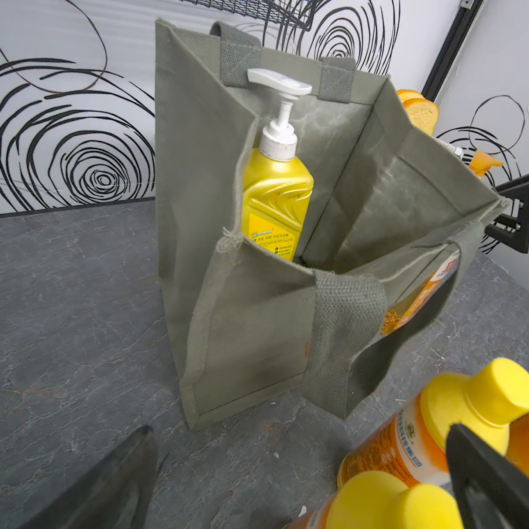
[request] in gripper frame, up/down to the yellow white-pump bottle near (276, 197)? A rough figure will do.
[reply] up: 1 cm
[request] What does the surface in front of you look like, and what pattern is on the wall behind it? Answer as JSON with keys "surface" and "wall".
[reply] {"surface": "dark grey, stone-look", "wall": "white with black swirling circles"}
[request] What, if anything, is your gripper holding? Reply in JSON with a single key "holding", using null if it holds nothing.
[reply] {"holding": null}
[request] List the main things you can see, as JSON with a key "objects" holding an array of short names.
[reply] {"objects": ["grey-green shopping bag", "yellow bottle with white pump", "yellow-capped orange bottles", "orange and white package", "black gripper fingers"]}
